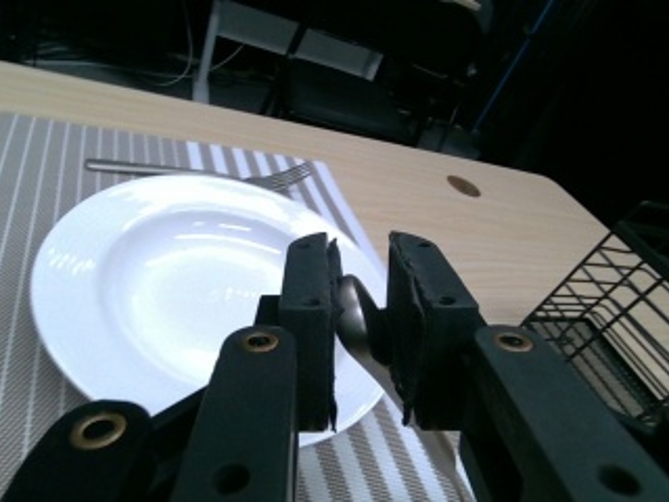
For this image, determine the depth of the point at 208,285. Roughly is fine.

30 centimetres

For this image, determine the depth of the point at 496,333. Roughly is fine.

7 centimetres

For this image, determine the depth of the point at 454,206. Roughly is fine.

55 centimetres

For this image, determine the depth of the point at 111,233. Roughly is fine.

27 centimetres

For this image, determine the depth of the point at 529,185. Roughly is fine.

71 centimetres

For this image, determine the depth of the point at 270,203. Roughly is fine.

35 centimetres

